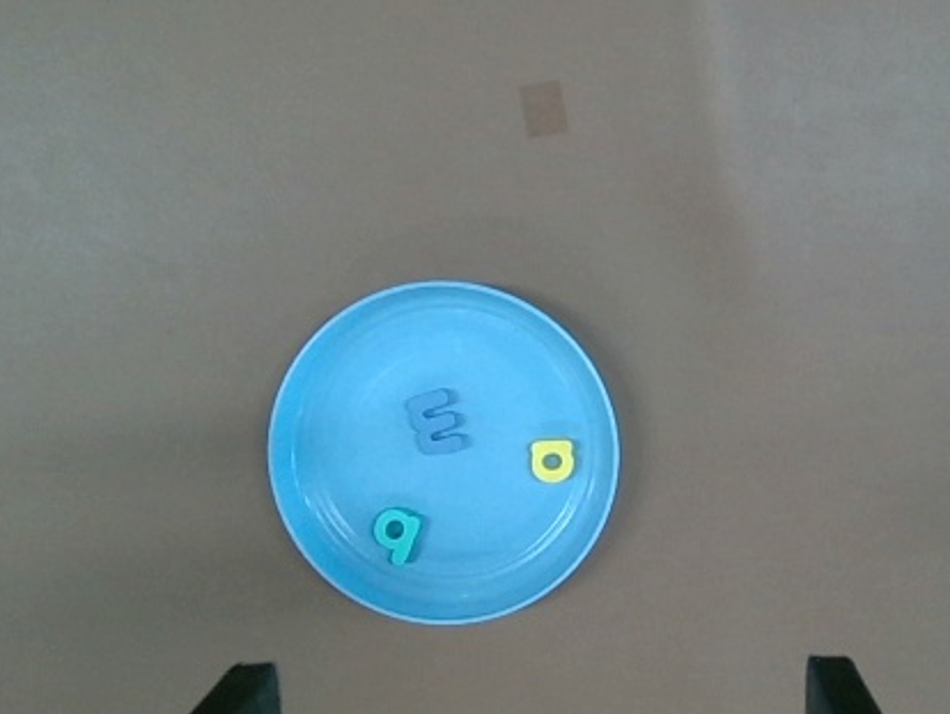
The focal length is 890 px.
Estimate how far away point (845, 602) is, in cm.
54.3
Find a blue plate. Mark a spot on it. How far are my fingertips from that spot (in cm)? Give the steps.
Where the fingertips would meet: at (548, 677), depth ~ 16.4 cm
Blue plate: at (446, 455), depth ~ 52.5 cm
Forward = object depth - fingertip depth = 52.5 - 16.4 = 36.1 cm
Right of the fingertips ~ -8.2 cm
Down from the fingertips ~ 0.5 cm
Straight-line distance = sqrt(forward**2 + right**2 + down**2) = sqrt(36.1**2 + (-8.2)**2 + 0.5**2) = 37.0 cm
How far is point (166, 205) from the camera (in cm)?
51.2
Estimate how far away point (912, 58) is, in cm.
51.4
